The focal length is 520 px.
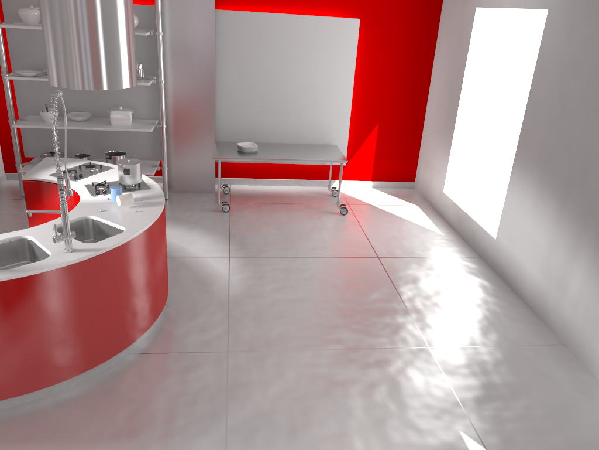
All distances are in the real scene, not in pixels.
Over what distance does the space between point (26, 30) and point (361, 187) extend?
452 cm

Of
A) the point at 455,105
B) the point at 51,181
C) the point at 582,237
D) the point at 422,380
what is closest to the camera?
the point at 422,380

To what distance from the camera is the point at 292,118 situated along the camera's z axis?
6532mm

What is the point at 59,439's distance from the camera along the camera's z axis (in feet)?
9.49

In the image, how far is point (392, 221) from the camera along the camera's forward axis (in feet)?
20.3

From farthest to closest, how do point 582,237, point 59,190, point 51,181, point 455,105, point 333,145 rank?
point 333,145, point 455,105, point 51,181, point 582,237, point 59,190

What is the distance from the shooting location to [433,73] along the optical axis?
6.77 meters

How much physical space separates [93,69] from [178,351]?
209 centimetres

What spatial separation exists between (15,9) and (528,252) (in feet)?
19.3

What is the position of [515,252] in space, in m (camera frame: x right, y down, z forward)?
(1.98, 0.26, 4.77)

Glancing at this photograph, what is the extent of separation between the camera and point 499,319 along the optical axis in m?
4.33

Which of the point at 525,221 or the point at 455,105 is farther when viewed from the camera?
the point at 455,105

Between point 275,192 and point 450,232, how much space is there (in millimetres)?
2321

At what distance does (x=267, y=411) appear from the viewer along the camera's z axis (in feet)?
10.5

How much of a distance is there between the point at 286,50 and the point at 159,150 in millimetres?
1996

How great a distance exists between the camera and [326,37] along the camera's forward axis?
6.20 metres

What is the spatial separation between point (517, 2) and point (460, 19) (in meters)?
1.25

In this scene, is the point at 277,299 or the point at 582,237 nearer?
the point at 582,237

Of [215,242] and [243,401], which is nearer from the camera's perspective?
[243,401]

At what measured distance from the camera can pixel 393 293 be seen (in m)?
4.62

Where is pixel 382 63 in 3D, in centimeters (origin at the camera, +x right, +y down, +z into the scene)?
(107, -208, 669)

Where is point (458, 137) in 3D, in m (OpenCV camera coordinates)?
(1.88, -1.04, 6.14)

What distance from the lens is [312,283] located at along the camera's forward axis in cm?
470
